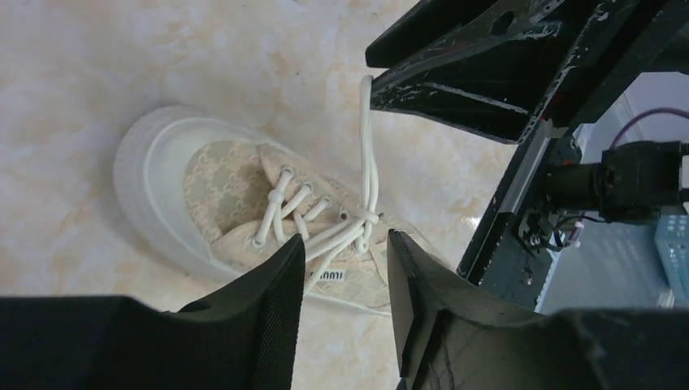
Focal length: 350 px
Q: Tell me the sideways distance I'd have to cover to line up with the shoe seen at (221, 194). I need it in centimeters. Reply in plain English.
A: Roughly 7.9 centimetres left for the shoe seen at (221, 194).
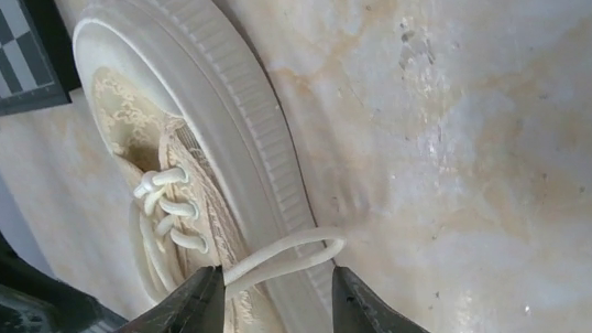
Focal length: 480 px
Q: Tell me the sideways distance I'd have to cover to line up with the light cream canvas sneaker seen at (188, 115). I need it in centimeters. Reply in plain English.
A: Roughly 3.5 centimetres left for the light cream canvas sneaker seen at (188, 115).
